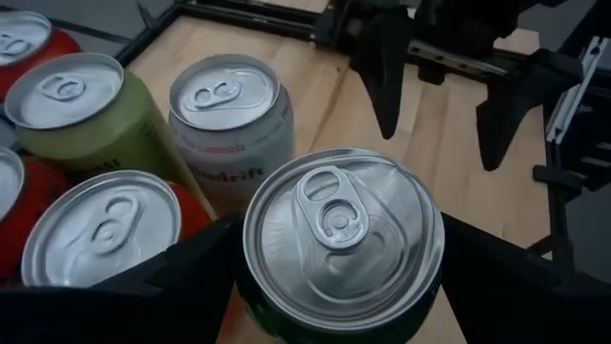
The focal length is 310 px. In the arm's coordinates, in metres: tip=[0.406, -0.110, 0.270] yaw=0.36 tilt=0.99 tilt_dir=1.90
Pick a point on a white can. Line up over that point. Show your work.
White can: at (234, 124)
Going straight down, the gripper lands at: (336, 228)
Error right in the picture ≈ -0.043 m
Error up in the picture ≈ 0.053 m
Picture right, in the arm's axes = (cos(yaw), sin(yaw)) = (cos(0.36), sin(0.36)) = (0.936, 0.352)
Picture up, in the arm's axes = (-sin(yaw), cos(yaw)) = (-0.352, 0.936)
Move = error right × picture right + error up × picture up = -0.043 × (0.936, 0.352) + 0.053 × (-0.352, 0.936) = (-0.059, 0.034) m
Target = tip + move = (0.406, -0.110) + (-0.059, 0.034) = (0.347, -0.076) m
Distance to move = √((-0.059)² + 0.034²) = 0.068 m
Lined up before the move (within 0.02 m)? 0.068 ≥ 0.02, so no
